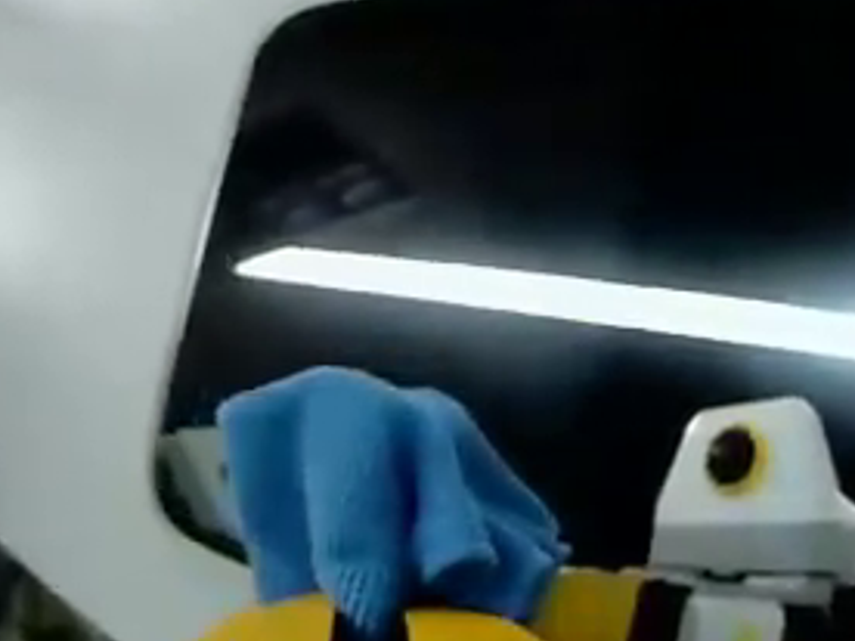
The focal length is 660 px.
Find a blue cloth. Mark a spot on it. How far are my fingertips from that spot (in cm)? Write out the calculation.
Where the fingertips would meet: pixel (394, 573), depth: about 12.8 cm
Blue cloth: pixel (376, 500), depth: about 10.8 cm
Forward = object depth - fingertip depth = 10.8 - 12.8 = -2.0 cm
Right of the fingertips: about -0.5 cm
Down from the fingertips: about -2.2 cm
Straight-line distance = sqrt(forward^2 + right^2 + down^2) = sqrt((-2.0)^2 + (-0.5)^2 + (-2.2)^2) = 3.0 cm
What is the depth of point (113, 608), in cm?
18.6
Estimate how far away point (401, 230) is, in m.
0.151
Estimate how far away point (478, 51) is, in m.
0.149
